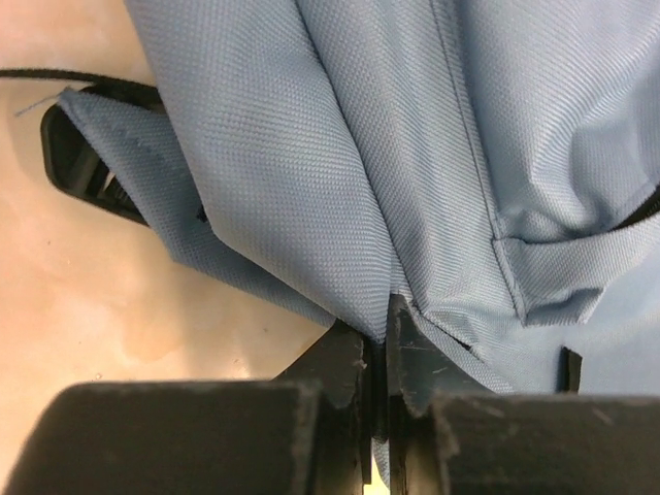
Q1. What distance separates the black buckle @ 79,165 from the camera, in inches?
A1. 5.0 in

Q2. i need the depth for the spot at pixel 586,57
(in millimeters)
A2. 134 mm

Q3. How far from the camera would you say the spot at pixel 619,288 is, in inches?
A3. 6.9 in

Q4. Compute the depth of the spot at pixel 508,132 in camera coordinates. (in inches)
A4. 5.4 in

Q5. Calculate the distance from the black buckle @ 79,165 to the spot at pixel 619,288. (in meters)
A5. 0.200 m

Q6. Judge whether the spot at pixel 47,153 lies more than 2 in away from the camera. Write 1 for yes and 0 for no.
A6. 1

